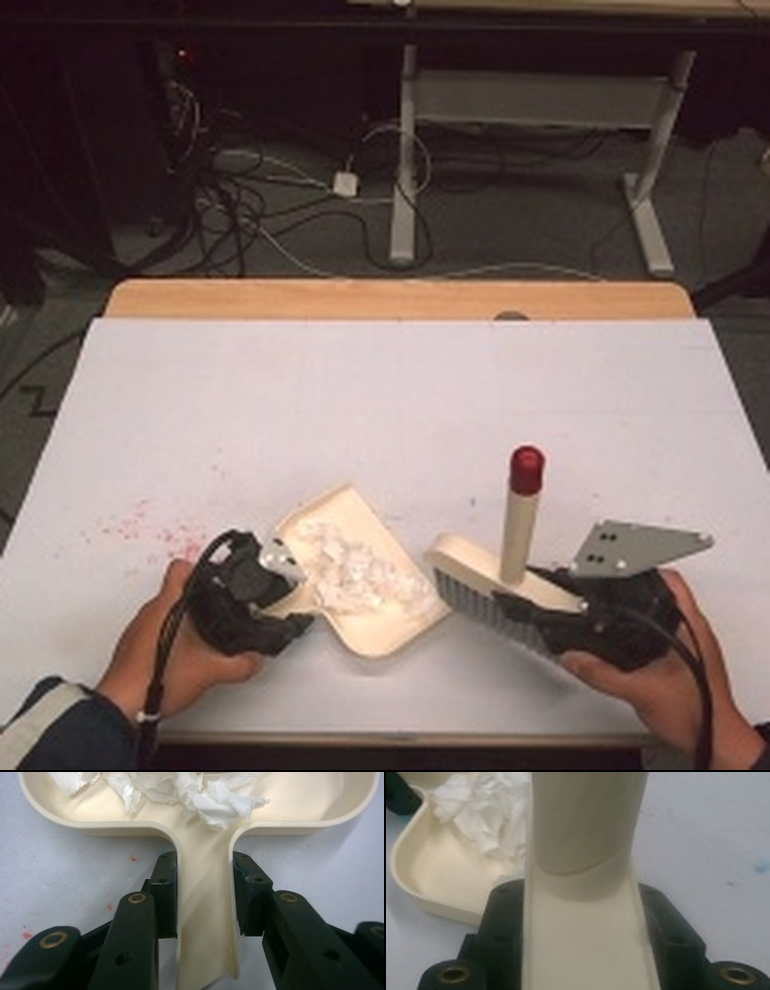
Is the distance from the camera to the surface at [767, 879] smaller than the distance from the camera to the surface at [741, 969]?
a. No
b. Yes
a.
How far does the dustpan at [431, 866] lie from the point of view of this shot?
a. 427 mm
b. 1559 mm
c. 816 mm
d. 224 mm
d.
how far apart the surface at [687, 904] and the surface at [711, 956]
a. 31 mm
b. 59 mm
a.
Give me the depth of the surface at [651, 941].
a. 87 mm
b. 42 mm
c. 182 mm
a.
